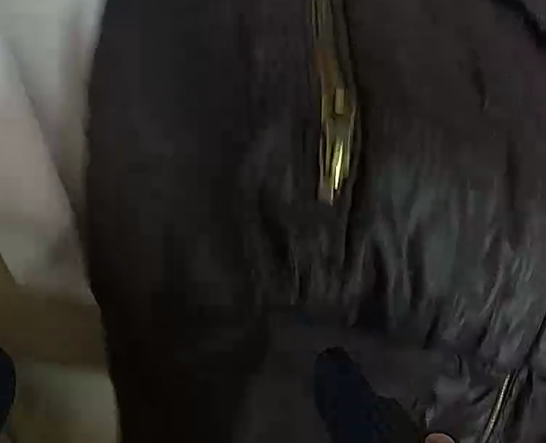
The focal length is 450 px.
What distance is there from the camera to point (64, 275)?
111 millimetres

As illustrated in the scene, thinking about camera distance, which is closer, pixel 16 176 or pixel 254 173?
pixel 16 176

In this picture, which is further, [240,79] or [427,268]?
[427,268]

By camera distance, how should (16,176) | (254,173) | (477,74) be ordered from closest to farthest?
(16,176)
(254,173)
(477,74)

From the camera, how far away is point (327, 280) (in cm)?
12.7

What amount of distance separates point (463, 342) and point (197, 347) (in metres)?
0.12

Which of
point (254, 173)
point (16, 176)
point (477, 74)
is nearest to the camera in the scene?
point (16, 176)

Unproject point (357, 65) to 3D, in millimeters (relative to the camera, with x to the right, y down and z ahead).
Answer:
(31, -52, 145)

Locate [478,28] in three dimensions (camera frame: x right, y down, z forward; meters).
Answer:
(0.131, -0.113, 0.233)

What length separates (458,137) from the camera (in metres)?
0.17

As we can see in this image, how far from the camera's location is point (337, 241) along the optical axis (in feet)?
0.42

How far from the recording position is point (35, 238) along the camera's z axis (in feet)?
0.33

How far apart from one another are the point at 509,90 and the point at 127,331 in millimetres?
228

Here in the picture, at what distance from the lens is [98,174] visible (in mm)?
98

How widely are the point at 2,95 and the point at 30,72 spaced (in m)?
0.01

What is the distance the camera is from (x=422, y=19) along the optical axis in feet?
0.61

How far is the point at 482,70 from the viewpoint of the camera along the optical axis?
0.20 meters

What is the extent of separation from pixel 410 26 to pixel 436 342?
0.422ft

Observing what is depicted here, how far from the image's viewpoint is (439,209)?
15.0 cm

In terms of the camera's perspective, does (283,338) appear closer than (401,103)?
Yes

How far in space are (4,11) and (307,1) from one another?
0.10 meters

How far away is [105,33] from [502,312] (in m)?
0.18

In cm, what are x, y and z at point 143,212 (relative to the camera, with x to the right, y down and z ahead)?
(-3.0, -0.2, 10.2)
